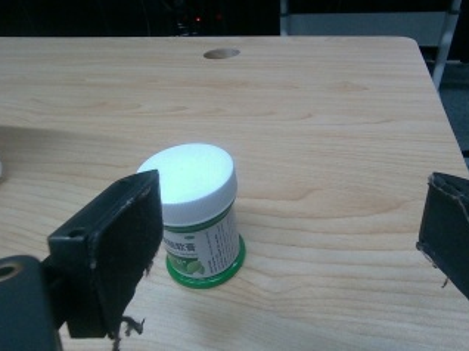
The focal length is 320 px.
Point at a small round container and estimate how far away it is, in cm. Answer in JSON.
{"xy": [204, 244], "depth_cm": 13.2}
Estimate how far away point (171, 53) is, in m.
0.45
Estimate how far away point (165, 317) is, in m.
0.14
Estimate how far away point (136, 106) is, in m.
0.31
